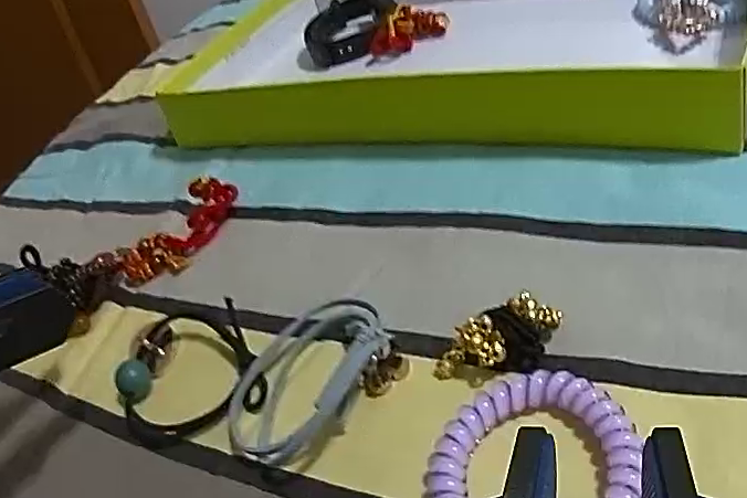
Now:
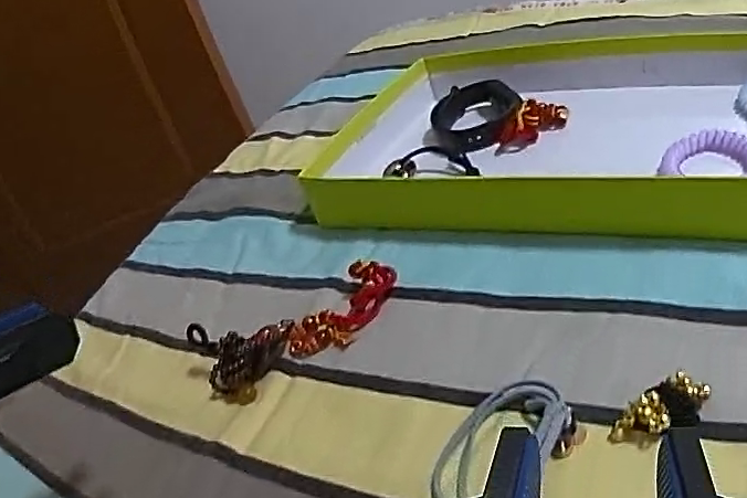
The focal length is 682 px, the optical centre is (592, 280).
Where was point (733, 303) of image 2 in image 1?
[603, 216]
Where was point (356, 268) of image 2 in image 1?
[196, 187]
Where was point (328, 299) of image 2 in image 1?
[171, 223]
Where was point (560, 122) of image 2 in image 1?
[439, 30]
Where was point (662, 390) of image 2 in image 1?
[498, 314]
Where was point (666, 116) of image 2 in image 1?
[556, 22]
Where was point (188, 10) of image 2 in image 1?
out of view
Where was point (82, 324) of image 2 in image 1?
out of view
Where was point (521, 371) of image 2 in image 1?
[351, 295]
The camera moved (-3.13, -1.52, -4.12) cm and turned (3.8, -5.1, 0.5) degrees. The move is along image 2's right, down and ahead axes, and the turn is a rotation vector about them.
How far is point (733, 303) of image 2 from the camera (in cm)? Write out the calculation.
Match in image 1: (603, 216)
Lens distortion: small
Without the rotation = (603, 216) rotated by (-3.8, 5.1, -0.5) degrees = (663, 261)
Disparity in x = 663 - 733 = -70 px
Pixels from centre = 663 - 592 = 71 px
Depth = (focal length * move right - pixels from centre * move ahead) / disparity = (682 * (-3.13) - 71 * (-4.12)) / (-70) = (-2134.66 - (-292.52)) / (-70) = -1842.14 / (-70) = 26.3 cm
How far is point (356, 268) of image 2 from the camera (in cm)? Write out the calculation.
Match in image 1: (196, 187)
Lens distortion: too large to triangulate
Estimated depth: about 30.2 cm
